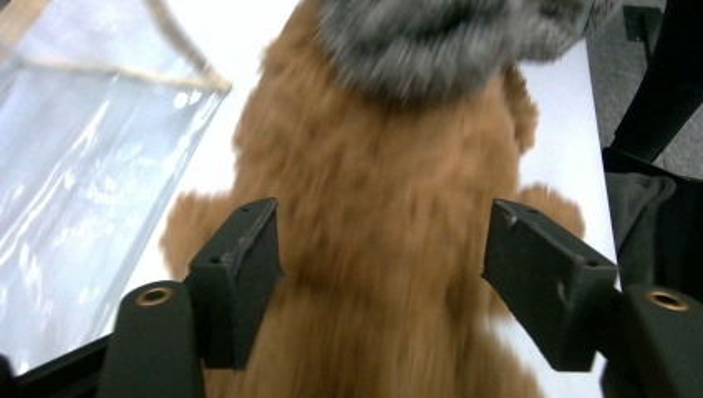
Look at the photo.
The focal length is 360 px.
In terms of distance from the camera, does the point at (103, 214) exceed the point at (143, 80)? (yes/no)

no

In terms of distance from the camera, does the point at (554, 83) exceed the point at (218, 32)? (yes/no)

no

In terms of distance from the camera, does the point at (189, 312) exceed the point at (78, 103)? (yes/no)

no

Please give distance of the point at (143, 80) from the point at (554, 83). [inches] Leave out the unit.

13.0

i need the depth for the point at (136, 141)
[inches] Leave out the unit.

10.8

